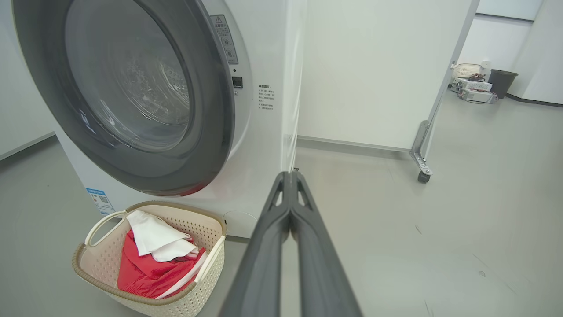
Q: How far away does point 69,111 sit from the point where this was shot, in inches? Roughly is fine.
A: Roughly 17 inches from the viewpoint.
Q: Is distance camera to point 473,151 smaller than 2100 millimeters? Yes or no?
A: yes
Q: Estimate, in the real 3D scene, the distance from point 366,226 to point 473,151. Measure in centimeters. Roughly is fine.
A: That's roughly 97 centimeters.
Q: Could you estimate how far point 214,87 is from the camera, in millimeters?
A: The depth is 300 millimeters.
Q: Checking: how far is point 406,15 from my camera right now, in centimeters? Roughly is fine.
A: The depth is 73 centimeters.
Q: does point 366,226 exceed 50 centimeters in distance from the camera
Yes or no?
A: yes
